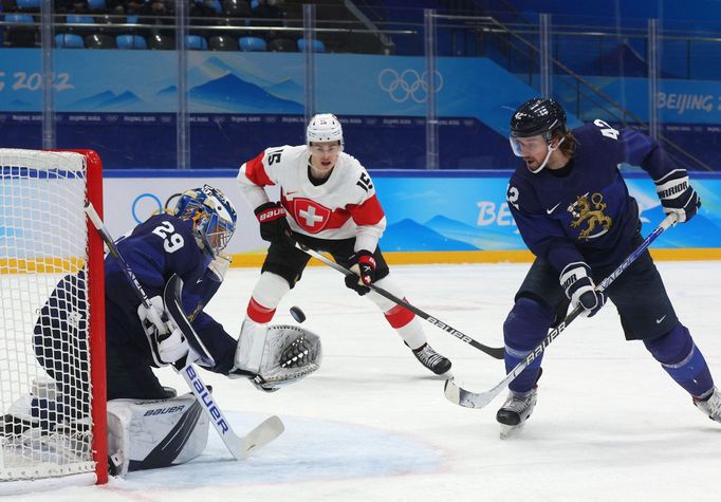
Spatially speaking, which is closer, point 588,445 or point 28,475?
point 28,475

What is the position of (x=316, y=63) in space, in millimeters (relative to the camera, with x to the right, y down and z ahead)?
(-347, -1479, 17406)

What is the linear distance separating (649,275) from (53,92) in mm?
10610

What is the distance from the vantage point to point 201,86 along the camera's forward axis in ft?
55.8

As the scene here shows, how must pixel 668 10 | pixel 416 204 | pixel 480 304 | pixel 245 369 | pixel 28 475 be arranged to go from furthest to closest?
pixel 668 10, pixel 416 204, pixel 480 304, pixel 245 369, pixel 28 475

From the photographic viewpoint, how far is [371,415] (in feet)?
22.2

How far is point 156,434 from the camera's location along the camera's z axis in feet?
17.3

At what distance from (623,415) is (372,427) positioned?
2.78 ft

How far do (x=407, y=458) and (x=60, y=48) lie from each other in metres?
11.3

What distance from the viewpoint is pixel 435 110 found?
17.7m

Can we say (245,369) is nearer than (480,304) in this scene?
Yes

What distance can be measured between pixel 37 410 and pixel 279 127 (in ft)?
40.3

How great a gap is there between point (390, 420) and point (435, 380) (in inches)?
61.8

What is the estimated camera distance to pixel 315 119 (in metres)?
8.04

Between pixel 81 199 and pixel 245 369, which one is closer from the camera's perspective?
pixel 81 199

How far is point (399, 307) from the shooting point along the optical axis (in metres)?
8.65

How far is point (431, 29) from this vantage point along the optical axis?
700 inches

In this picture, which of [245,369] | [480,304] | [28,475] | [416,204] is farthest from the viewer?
[416,204]

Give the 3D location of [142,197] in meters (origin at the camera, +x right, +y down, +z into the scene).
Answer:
(-1.63, -0.40, 16.47)

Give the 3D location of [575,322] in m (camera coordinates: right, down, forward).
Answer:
(1.09, 0.36, 11.11)

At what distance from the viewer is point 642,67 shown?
18656 millimetres

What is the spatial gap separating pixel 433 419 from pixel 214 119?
10.7 metres

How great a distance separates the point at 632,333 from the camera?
6246mm
